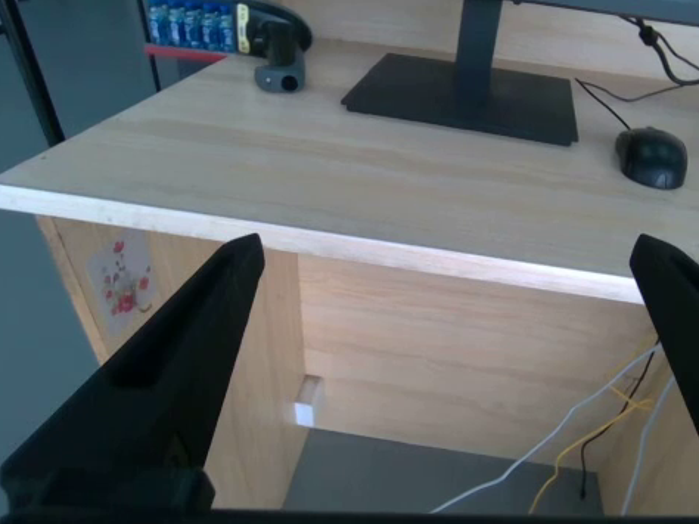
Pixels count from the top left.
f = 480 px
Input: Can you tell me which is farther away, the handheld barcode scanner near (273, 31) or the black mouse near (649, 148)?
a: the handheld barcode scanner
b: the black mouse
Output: a: the handheld barcode scanner
